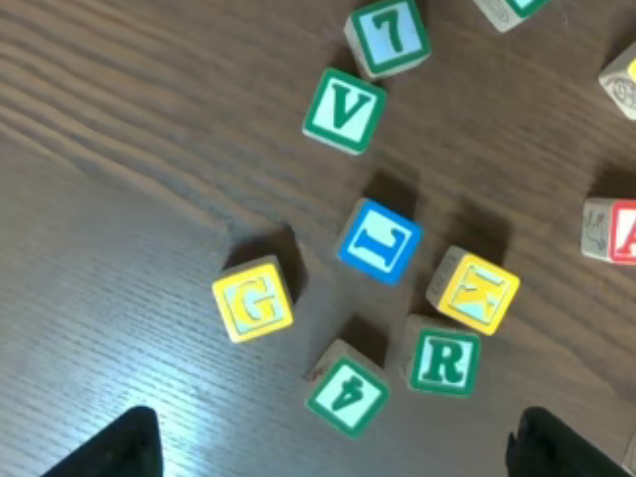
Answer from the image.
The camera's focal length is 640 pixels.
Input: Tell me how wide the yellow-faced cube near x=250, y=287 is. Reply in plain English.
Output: Around 3.0 cm across.
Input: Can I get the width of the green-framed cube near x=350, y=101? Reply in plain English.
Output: Around 3.0 cm across.
